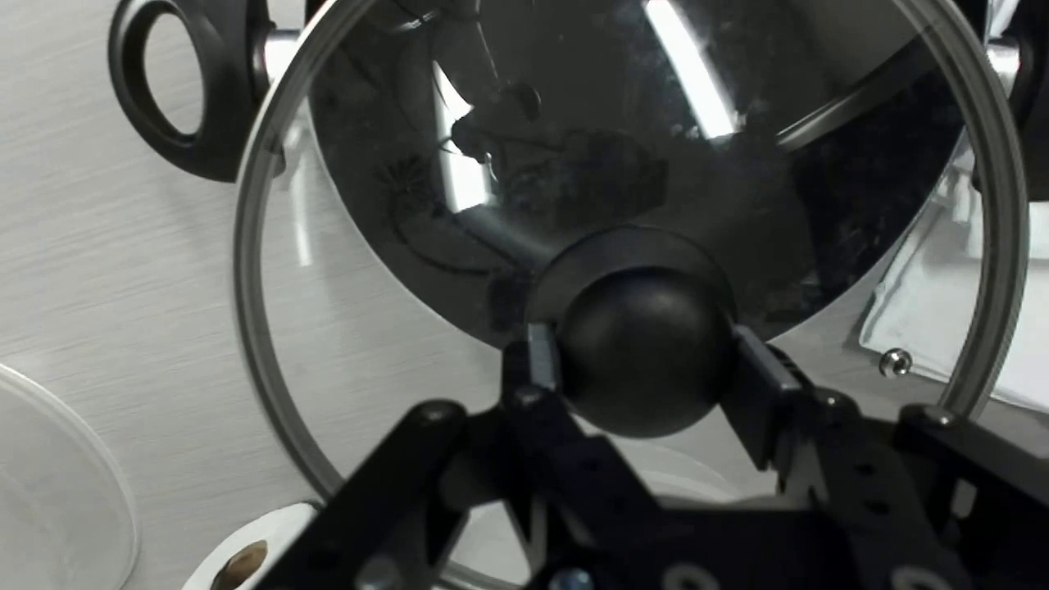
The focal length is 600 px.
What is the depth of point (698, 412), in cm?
15.2
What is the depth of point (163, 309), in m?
0.385
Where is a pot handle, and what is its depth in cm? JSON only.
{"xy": [227, 25], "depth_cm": 23.0}
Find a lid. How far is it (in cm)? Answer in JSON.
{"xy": [508, 125], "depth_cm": 18.6}
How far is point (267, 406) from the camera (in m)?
0.209
